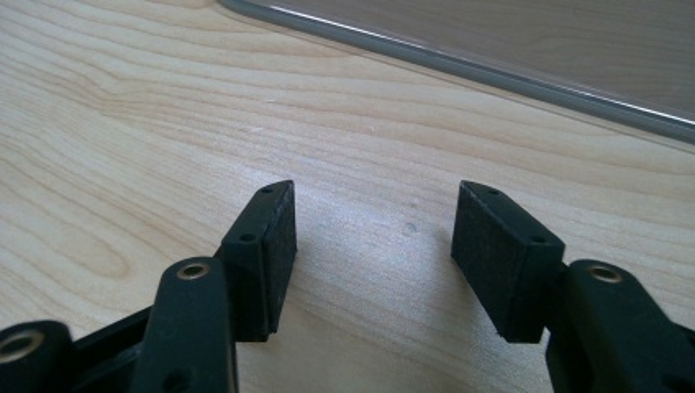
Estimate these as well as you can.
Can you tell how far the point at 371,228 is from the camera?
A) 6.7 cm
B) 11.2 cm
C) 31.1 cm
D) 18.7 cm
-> B) 11.2 cm
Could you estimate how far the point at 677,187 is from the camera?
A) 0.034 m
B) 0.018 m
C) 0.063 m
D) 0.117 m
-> D) 0.117 m
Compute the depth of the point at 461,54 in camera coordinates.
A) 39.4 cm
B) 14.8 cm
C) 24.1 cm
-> B) 14.8 cm
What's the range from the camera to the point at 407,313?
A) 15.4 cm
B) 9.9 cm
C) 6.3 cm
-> B) 9.9 cm
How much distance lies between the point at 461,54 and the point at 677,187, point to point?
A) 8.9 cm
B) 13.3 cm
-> A) 8.9 cm
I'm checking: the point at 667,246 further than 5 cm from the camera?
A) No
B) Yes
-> B) Yes
